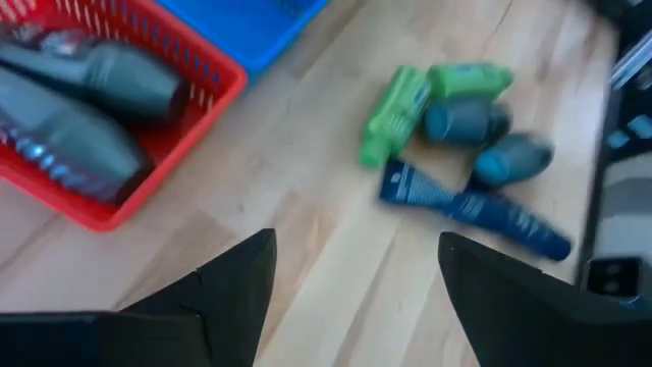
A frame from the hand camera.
As seen in the photo, from the gripper the blue tube is off to the right.
Direction to move the gripper sideways, away from the dark grey oblong bottle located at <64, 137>: right.
the location of the red tray located at <132, 20> relative to the dark grey oblong bottle located at <64, 137>, in camera left/right, up/down, forward/back: 0.013 meters right, 0.074 meters up and 0.034 meters forward
Vertical direction in the photo, the blue tube to the red tray located at <132, 20>: up.
the dark grey oblong bottle is the destination; in depth from the camera, the blue tube goes closer
